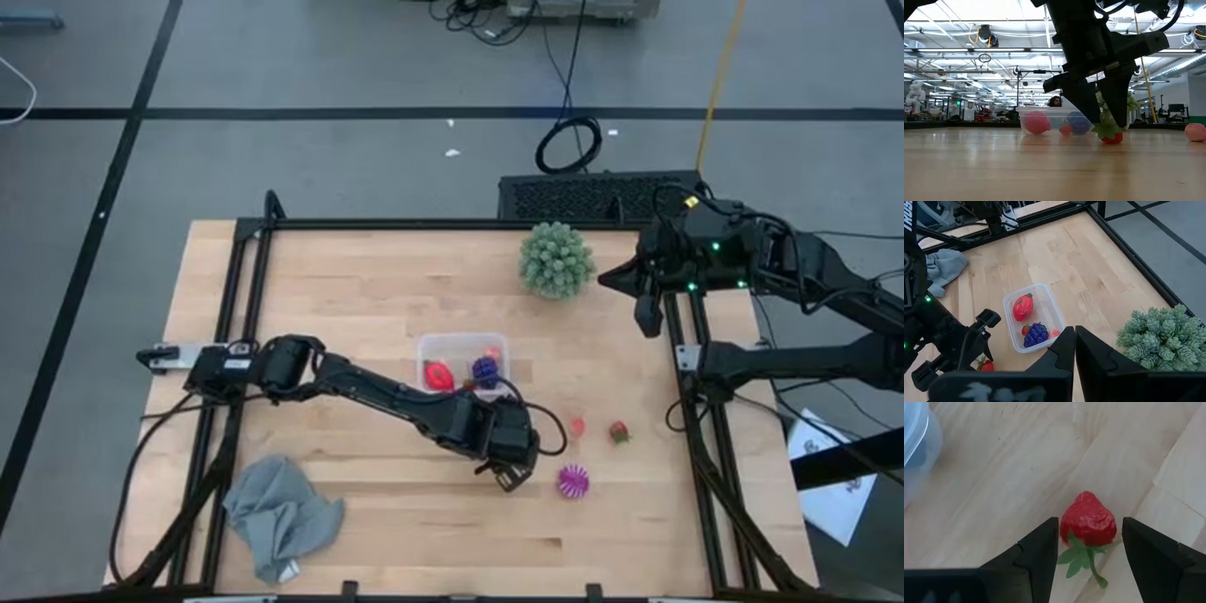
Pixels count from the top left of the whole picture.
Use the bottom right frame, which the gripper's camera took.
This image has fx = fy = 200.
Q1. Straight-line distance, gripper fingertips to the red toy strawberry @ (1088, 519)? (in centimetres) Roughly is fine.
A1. 1 centimetre

